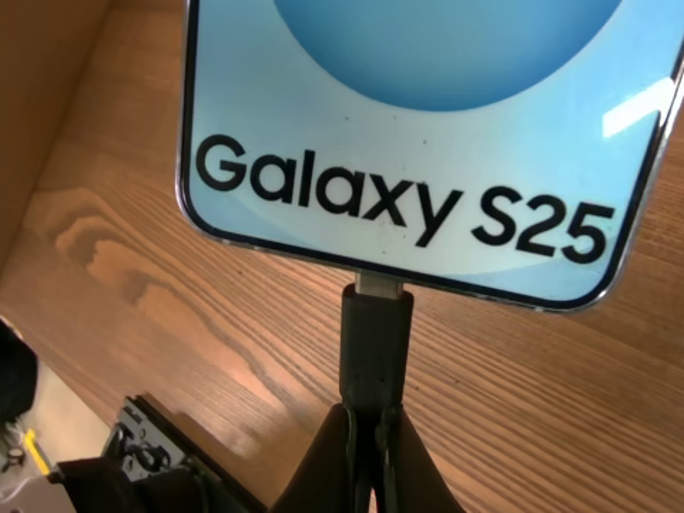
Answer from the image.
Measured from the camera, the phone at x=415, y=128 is 68 mm away.
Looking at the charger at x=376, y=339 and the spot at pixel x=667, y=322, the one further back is the spot at pixel x=667, y=322.
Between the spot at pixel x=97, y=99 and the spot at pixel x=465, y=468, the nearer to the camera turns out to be the spot at pixel x=465, y=468.
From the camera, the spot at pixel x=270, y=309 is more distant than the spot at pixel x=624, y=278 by 157 mm.
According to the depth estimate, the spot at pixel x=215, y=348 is 506 mm from the camera.
